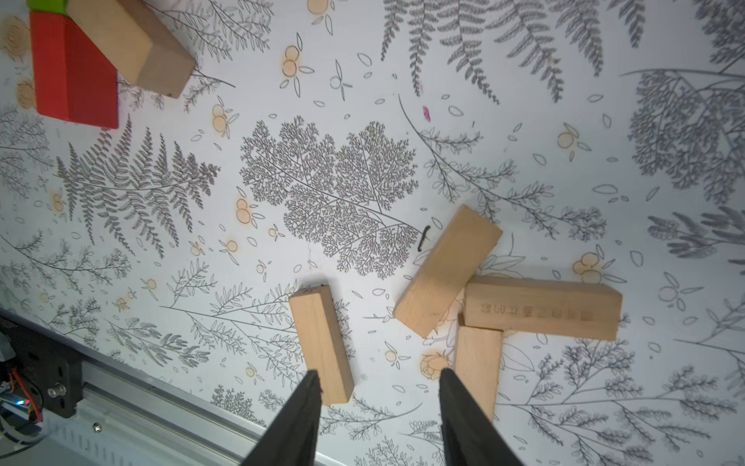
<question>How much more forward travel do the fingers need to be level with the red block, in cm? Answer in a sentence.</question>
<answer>Ignoring sideways offset, the red block is ahead of the fingertips along the gripper's pointing direction by 13.0cm.</answer>
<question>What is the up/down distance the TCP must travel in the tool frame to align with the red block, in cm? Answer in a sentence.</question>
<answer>Looking through the wrist camera, the vertical separation between the gripper's forward line and the red block is 10.0cm up.</answer>
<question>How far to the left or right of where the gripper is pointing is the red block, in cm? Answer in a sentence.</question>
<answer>I need to move sideways to line up with the red block, and the move is 19.7cm left.</answer>
